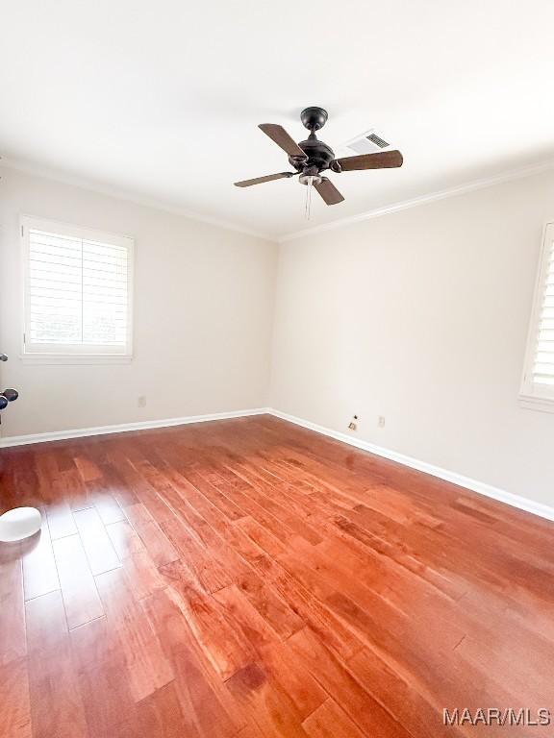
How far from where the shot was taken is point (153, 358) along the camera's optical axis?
3979 mm

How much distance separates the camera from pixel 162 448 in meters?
3.40

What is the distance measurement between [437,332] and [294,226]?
7.57ft

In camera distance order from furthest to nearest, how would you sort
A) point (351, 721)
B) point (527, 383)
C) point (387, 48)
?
1. point (527, 383)
2. point (387, 48)
3. point (351, 721)

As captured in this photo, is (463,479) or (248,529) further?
(463,479)

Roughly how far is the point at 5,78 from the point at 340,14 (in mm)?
1913

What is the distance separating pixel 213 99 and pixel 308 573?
2.77 metres

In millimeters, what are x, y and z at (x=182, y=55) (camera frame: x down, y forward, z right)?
(-1598, 1690, -482)

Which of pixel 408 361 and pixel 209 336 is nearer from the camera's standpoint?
pixel 408 361

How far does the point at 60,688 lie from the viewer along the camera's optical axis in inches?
44.4

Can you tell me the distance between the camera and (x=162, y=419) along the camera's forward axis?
4.13 metres

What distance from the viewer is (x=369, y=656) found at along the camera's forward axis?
51.9 inches

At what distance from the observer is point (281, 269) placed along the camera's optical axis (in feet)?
16.1

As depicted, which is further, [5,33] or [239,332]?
[239,332]

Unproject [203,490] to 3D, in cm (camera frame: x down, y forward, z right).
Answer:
(95, 258, -57)

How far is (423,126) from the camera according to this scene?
84.0 inches

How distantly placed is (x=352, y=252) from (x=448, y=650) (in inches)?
142

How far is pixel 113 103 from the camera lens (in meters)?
2.09

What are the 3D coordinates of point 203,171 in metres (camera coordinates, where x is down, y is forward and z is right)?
(-1.75, 2.94, -0.65)

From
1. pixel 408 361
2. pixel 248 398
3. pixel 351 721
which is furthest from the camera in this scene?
pixel 248 398

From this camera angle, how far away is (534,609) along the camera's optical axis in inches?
64.2

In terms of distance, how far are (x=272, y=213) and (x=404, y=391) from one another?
2512mm

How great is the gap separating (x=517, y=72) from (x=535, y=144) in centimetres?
83
